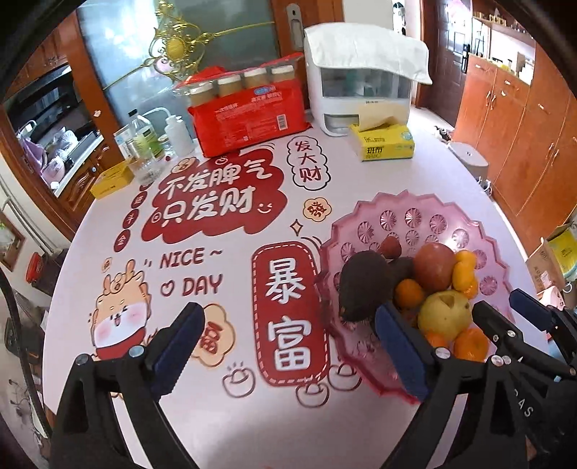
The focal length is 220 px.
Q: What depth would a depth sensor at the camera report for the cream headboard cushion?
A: I can't spot any cream headboard cushion.
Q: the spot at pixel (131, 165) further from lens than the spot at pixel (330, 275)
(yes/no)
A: yes
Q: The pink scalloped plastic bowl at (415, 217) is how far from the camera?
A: about 0.288 metres
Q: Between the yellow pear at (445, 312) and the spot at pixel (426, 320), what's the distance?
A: about 0.024 metres
